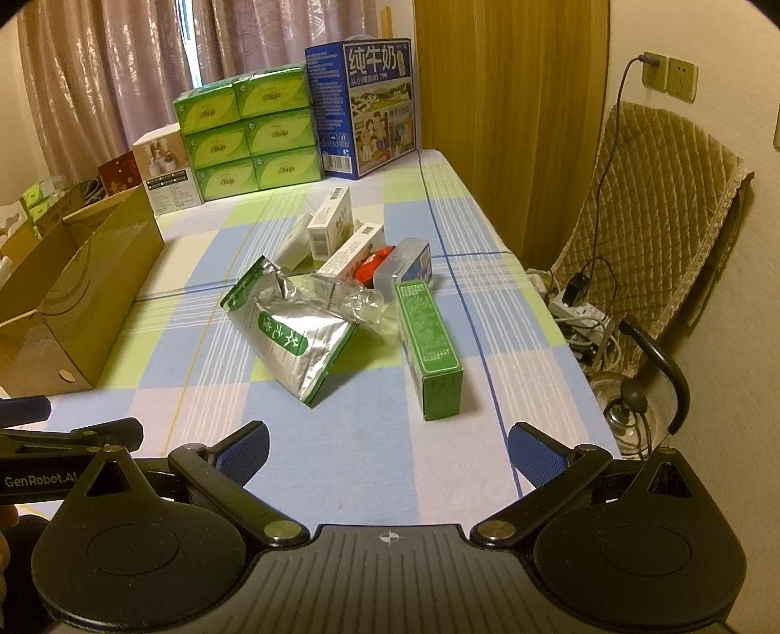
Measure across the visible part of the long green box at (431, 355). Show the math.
Physical size ≈ 12.8 cm
Endpoints: (410, 280), (449, 416)
Size in the image = √((449 - 410)² + (416 - 280)²) = 141 px
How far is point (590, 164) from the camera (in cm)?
83.0
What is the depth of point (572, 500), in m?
0.07
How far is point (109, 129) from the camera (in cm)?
112.5
